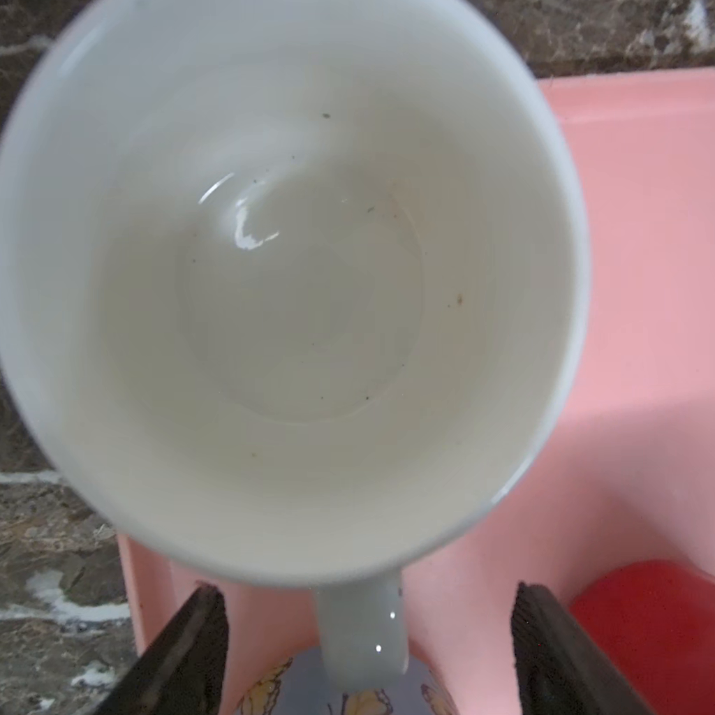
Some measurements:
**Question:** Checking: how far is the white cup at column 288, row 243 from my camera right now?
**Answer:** 14.6 centimetres.

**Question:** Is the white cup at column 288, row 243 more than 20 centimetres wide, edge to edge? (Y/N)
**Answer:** N.

